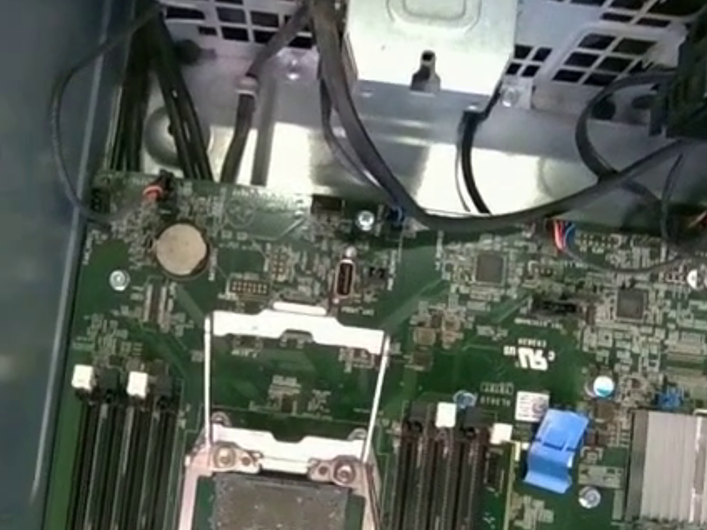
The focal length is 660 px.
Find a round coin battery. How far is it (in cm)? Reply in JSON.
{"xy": [177, 247], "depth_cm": 25.9}
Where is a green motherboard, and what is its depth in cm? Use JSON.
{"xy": [534, 314], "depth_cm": 26.4}
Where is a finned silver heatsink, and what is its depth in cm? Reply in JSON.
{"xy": [691, 467], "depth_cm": 24.9}
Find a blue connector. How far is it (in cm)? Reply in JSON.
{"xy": [559, 445], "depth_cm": 25.7}
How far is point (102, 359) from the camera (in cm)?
26.1
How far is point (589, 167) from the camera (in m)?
0.26
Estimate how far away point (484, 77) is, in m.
0.19
